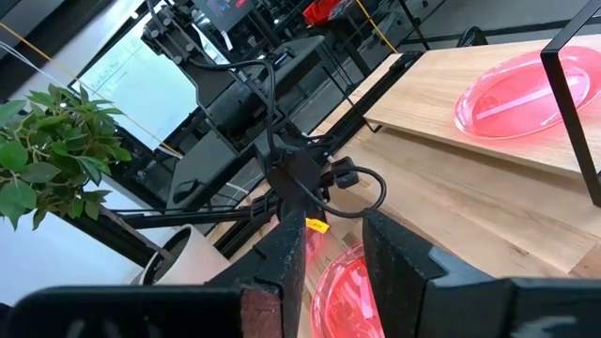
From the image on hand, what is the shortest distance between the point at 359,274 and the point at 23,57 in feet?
14.167

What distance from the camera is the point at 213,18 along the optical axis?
114.5 cm

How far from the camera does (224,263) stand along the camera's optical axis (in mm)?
581

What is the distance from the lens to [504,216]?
1.113ft

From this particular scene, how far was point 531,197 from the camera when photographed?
0.334 m

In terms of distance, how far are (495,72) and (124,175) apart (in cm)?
378.2

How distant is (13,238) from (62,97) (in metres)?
2.893

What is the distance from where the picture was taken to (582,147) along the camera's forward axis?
241mm

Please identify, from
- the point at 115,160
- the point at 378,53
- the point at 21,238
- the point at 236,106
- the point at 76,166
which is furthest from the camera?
the point at 378,53

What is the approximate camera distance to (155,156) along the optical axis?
11.299 feet

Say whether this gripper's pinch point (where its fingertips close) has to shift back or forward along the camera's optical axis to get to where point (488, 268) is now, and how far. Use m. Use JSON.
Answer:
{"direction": "forward", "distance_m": 0.204}

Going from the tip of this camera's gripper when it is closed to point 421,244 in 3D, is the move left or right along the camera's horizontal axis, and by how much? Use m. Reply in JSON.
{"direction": "right", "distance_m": 0.018}

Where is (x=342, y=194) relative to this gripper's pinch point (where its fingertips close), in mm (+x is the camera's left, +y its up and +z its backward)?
(-55, -30, -460)

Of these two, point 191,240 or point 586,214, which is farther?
point 191,240

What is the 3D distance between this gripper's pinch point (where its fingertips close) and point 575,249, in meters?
0.293

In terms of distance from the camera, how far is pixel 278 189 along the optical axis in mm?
360

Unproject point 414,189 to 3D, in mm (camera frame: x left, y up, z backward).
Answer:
(-163, -31, -460)

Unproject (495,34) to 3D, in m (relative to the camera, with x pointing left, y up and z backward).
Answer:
(-1.415, 1.011, -2.263)

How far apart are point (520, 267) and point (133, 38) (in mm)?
3885

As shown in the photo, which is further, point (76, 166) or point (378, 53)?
point (378, 53)

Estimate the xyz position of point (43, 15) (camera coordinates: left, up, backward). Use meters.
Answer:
(2.744, 1.594, -3.134)

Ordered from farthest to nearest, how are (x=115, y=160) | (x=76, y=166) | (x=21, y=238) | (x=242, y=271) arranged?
1. (x=21, y=238)
2. (x=115, y=160)
3. (x=76, y=166)
4. (x=242, y=271)

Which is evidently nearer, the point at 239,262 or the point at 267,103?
the point at 239,262

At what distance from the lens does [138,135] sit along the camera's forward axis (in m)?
3.456

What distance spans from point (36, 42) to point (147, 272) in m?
3.973

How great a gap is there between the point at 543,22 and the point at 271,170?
250.0cm

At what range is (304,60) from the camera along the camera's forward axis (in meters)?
0.974
